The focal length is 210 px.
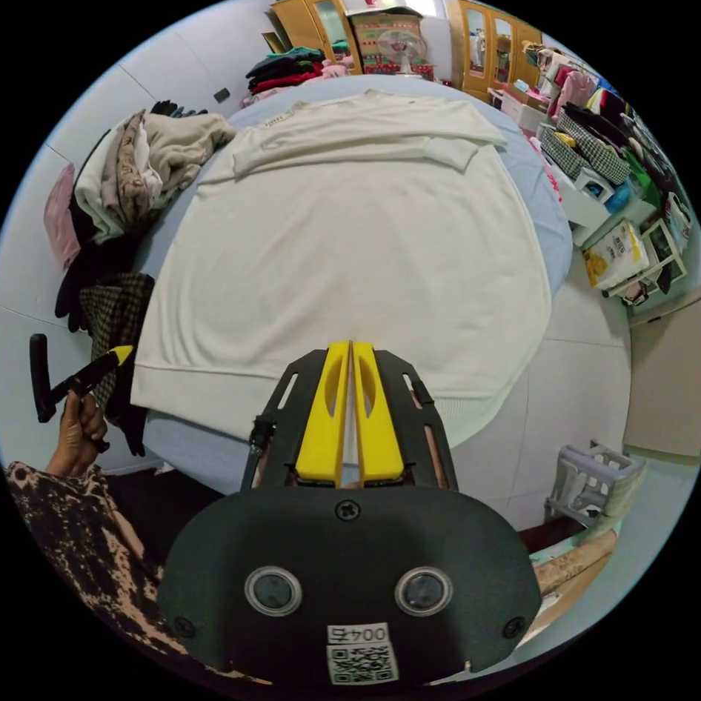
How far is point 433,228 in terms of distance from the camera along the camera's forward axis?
192mm

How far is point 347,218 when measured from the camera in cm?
21.5

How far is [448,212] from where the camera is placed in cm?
19.2

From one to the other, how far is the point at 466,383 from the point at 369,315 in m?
0.108

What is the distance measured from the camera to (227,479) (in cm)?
20.7

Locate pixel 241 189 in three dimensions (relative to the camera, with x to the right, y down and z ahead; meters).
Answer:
(-0.193, -0.285, 0.271)

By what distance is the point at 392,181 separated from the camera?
21.2 cm

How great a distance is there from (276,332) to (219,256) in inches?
6.63

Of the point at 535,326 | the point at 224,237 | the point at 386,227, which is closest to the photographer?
the point at 535,326

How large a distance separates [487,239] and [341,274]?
167 millimetres

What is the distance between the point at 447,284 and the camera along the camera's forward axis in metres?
0.181

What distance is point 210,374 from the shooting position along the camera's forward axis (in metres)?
0.219

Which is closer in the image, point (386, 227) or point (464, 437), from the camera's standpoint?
point (464, 437)

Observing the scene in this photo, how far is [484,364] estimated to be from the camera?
0.165 m

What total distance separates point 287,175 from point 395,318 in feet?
0.959

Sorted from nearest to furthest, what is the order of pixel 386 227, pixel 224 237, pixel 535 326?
pixel 535 326
pixel 386 227
pixel 224 237

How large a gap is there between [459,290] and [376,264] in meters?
0.086

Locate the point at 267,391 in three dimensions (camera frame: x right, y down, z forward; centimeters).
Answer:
(-8.5, 4.2, 20.0)

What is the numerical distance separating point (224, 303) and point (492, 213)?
1.141ft

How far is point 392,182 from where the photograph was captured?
21.2 centimetres

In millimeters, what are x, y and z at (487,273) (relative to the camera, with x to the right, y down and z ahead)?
(137, -78, 174)

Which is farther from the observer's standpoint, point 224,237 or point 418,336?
point 224,237

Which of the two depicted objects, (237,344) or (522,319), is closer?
(522,319)
